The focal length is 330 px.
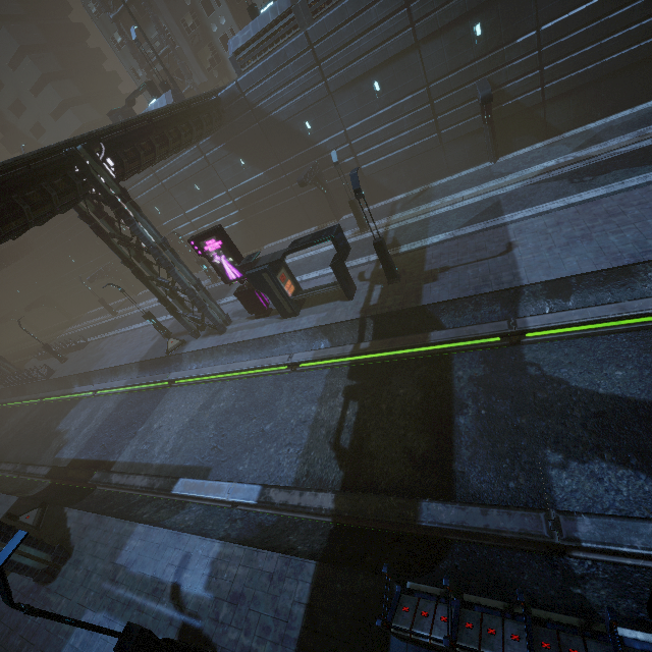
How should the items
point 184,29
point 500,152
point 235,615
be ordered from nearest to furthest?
point 235,615, point 500,152, point 184,29

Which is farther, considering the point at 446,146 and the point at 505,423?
the point at 446,146

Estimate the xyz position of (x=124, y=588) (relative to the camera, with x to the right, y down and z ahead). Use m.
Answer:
(-6.55, 8.54, 10.61)

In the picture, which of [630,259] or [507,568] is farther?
[630,259]

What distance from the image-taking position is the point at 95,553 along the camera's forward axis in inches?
485

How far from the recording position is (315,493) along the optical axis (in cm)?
1042

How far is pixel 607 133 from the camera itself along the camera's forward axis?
18.1m

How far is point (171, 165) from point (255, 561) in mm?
31300

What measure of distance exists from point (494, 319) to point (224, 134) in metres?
24.9

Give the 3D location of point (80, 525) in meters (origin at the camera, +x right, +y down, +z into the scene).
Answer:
(-10.44, 8.49, 13.89)

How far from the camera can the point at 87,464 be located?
63.7 ft

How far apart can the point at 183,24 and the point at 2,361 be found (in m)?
42.3

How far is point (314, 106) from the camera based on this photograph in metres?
23.3

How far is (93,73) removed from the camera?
158ft

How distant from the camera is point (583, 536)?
6883mm

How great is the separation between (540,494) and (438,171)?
22.4m

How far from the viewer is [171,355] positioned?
22969 mm

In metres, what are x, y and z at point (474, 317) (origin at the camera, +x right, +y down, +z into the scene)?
(6.13, -0.36, 13.48)

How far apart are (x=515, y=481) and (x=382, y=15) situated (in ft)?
80.9

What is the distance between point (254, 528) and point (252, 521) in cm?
40

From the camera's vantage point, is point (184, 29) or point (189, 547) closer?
point (189, 547)

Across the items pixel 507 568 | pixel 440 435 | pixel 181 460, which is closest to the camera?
pixel 507 568

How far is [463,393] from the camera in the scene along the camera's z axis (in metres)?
11.5
